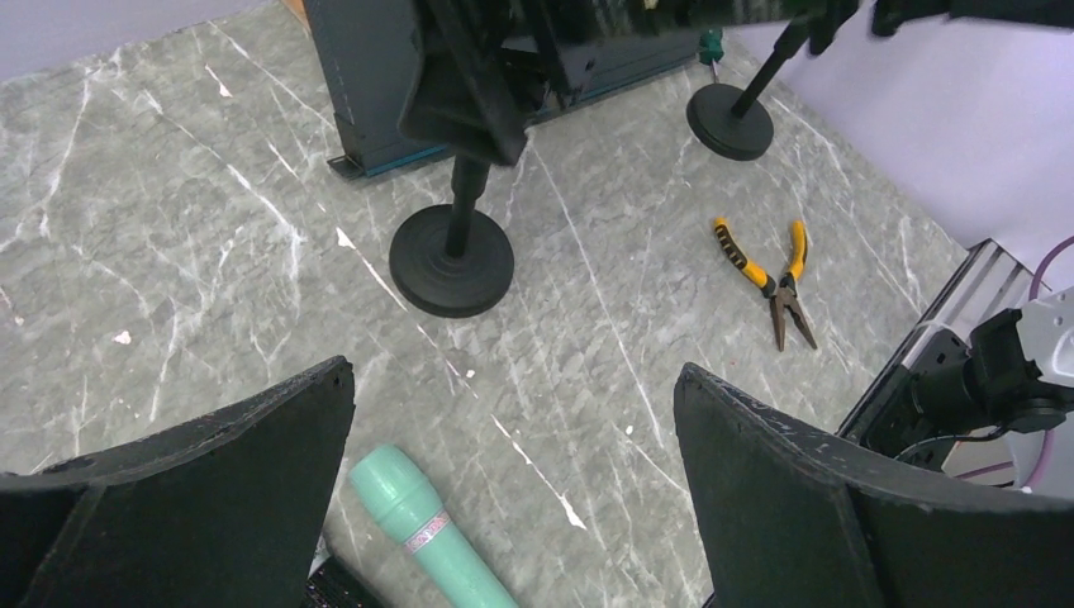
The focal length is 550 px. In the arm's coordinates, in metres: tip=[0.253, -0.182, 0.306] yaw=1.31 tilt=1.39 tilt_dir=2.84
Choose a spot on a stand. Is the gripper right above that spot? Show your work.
Stand: pixel (448, 253)
Going straight down, the gripper lands at: (439, 510)
Gap right in the image: about -0.012 m
Gap up in the image: about 0.210 m
Image right, in the arm's axes = (cos(yaw), sin(yaw)) = (cos(1.31), sin(1.31)) = (0.258, 0.966)
Image up, in the arm's axes = (-sin(yaw), cos(yaw)) = (-0.966, 0.258)
Move = gap right * image right + gap up * image up = -0.012 * (0.258, 0.966) + 0.210 * (-0.966, 0.258) = (-0.206, 0.043) m
Target = tip + move = (0.253, -0.182) + (-0.206, 0.043) = (0.047, -0.139) m
Length of the move = sqrt((-0.206)^2 + 0.043^2) = 0.210 m
Lined up (within 0.02 m)? 0.210 >= 0.02, so no
